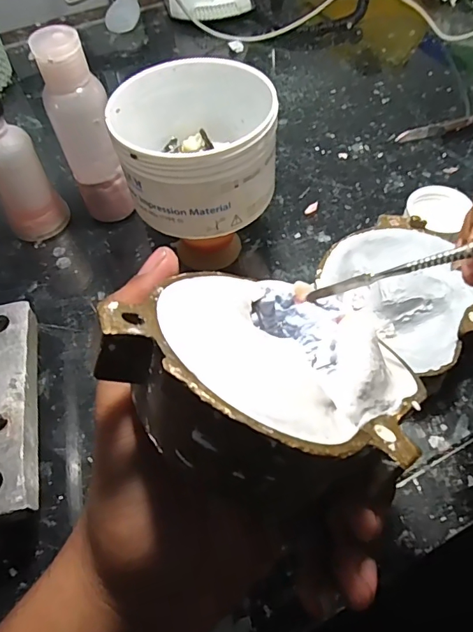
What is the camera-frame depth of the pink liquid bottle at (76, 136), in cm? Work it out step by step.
Edge pixels: (50, 25), (115, 222)
Physical size across the view ~ 13.5 cm
Apparent size = sqrt((115 - 50)**2 + (222 - 25)**2) = 207 px
Focal length ~ 470 px
Distance = focal length * physical size / apparent size = 470 * 13.5 / 207 = 30.7 cm
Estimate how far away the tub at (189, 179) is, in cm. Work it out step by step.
Edge pixels: (191, 58), (191, 239)
Physical size across the view ~ 10.6 cm
Apparent size = 239 - 58 = 181 px
Distance = focal length * physical size / apparent size = 470 * 10.6 / 181 = 27.5 cm
